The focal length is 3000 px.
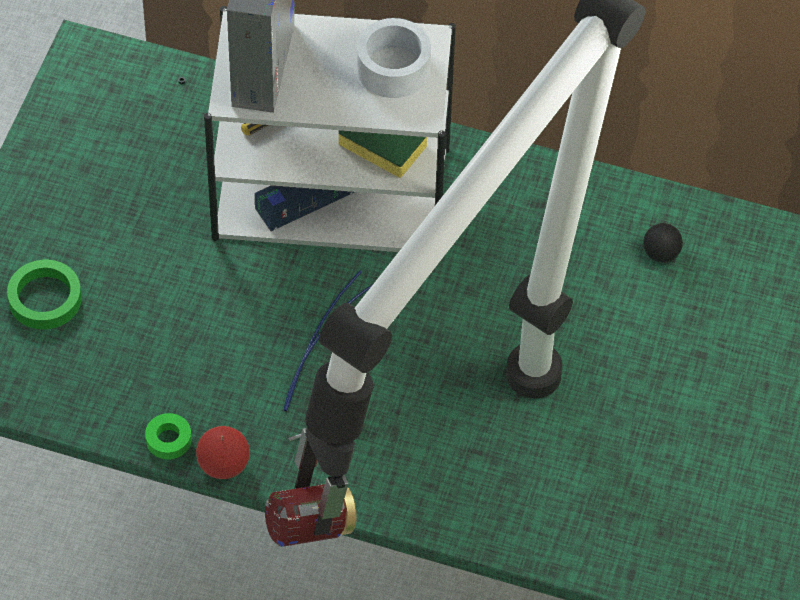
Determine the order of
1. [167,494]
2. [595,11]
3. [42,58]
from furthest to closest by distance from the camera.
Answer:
[42,58] → [167,494] → [595,11]

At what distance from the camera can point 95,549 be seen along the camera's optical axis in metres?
5.069

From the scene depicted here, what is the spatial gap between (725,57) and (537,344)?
76.7 cm

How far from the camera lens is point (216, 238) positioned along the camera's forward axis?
4.338 metres

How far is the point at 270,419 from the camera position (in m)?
4.178

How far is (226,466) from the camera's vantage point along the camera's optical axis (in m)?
4.077

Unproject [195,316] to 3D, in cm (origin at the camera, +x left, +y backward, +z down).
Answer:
(29.1, -427.0, 2.3)

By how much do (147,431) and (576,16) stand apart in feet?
2.988

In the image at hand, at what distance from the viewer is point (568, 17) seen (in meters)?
4.698

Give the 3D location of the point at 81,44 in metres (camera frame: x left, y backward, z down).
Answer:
(0.481, -4.538, -0.386)

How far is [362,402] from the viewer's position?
3602 millimetres

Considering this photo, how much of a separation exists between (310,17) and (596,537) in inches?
32.54

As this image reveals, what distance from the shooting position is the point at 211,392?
13.782ft

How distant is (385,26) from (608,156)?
91.5 cm

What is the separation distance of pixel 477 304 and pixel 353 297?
17.7 cm

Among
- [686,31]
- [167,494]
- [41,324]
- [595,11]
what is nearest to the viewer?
[595,11]

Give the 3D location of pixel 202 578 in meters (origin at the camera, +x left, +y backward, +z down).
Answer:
(0.332, -5.042, 0.468)

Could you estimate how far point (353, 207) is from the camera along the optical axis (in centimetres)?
436.7

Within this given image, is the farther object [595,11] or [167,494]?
[167,494]

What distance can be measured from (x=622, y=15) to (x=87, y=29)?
3.904 ft

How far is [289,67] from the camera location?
4.149m

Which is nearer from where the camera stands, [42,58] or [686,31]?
[686,31]
